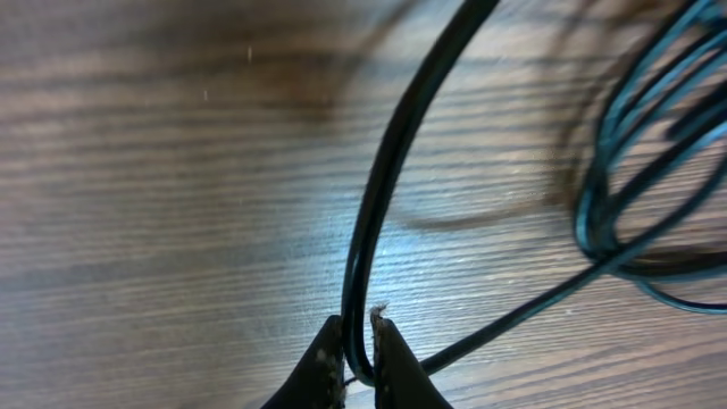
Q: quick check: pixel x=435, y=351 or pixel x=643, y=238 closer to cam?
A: pixel x=643, y=238
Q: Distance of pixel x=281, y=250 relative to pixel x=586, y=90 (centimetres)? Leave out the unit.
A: 12.5
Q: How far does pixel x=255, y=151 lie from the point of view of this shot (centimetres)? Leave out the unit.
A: 12.7
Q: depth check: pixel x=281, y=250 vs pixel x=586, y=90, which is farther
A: pixel x=281, y=250
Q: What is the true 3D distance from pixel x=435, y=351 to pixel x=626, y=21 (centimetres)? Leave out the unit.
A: 15.4
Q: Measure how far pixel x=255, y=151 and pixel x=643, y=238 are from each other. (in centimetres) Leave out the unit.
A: 16.4
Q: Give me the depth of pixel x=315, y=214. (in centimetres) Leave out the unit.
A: 14.0
